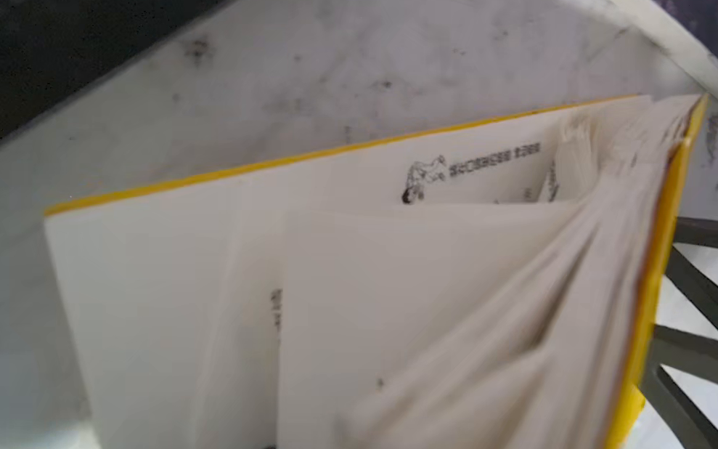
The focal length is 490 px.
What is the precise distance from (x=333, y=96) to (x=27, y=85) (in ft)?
0.211

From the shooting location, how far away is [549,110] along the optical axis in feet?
0.528

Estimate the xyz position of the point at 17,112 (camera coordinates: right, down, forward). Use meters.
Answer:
(-0.047, -0.015, 0.073)

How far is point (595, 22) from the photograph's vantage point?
0.169 metres

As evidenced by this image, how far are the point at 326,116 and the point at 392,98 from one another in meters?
0.020

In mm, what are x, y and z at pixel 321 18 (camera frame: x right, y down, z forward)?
(-8, -46, 117)

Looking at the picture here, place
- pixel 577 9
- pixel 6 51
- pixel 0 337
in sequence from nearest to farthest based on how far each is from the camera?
1. pixel 6 51
2. pixel 0 337
3. pixel 577 9

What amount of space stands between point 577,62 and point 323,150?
0.105 m

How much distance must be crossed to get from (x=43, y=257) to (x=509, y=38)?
13.1 cm

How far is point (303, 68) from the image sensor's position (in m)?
0.117

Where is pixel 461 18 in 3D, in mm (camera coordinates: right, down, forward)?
(30, -56, 137)

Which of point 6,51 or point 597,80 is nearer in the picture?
point 6,51

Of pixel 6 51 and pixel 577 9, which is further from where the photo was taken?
pixel 577 9

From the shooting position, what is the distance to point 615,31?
0.177m

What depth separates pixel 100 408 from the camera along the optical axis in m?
0.108

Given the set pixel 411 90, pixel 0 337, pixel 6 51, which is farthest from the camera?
pixel 411 90

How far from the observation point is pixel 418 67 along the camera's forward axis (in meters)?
0.133

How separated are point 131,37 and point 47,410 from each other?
0.073m

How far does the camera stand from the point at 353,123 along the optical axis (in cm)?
12.7

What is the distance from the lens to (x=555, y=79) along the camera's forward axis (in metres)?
0.163

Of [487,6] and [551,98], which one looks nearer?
[487,6]

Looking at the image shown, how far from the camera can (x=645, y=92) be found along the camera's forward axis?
0.195 m
